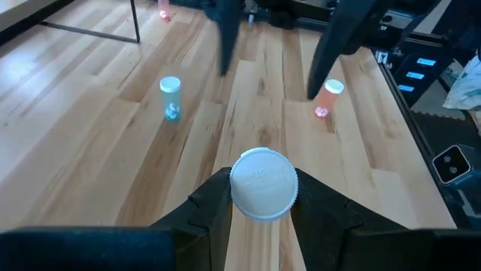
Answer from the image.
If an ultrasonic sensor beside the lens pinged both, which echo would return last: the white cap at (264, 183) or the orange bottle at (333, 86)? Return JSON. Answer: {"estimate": "the orange bottle"}
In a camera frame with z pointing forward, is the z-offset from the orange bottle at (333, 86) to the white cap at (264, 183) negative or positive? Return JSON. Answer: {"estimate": "negative"}
